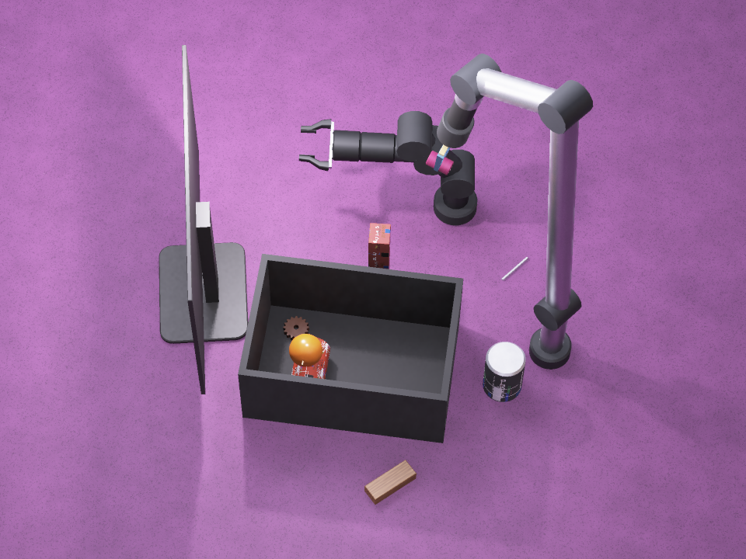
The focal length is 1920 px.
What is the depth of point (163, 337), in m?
3.678
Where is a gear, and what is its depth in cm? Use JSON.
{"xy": [295, 324], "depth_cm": 369.2}
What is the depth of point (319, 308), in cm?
371.0
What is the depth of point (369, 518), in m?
3.496
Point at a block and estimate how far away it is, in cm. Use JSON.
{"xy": [390, 482], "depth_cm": 350.8}
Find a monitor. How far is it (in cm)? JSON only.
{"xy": [204, 265], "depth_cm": 360.1}
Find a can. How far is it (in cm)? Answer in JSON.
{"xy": [503, 371], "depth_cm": 353.2}
